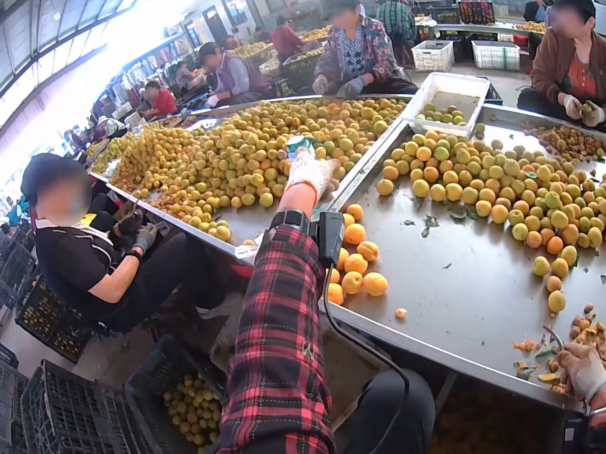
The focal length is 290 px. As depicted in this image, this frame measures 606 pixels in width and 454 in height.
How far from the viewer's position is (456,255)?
2.097 feet

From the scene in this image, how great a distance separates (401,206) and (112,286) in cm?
99.6

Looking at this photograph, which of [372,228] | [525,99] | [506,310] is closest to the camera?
[506,310]

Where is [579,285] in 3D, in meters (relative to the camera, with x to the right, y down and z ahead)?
(0.647, 0.127, 0.437)

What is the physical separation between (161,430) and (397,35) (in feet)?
14.79

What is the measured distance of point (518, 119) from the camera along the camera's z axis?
3.120ft

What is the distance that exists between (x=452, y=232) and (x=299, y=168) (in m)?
0.48

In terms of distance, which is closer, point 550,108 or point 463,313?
point 463,313

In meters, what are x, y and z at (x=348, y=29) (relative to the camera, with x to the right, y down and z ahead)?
(0.243, -1.196, 1.432)

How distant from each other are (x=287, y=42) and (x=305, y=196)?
187.96 inches

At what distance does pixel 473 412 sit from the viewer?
56.9 centimetres

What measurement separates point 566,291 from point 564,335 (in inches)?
4.68

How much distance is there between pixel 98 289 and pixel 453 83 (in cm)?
165.9

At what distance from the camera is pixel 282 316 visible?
0.874 ft

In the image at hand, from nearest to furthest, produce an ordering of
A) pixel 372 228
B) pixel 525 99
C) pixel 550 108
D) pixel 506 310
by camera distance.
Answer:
1. pixel 506 310
2. pixel 372 228
3. pixel 550 108
4. pixel 525 99

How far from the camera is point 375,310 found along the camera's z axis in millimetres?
618

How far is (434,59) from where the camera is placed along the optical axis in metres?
2.94

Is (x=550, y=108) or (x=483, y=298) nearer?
(x=483, y=298)

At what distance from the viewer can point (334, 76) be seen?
1.76 m

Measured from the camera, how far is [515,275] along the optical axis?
543mm

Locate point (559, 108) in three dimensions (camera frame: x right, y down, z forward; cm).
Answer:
(116.2, -58.9, 86.1)

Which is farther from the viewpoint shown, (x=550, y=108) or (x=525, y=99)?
(x=525, y=99)

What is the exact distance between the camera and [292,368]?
21.8cm
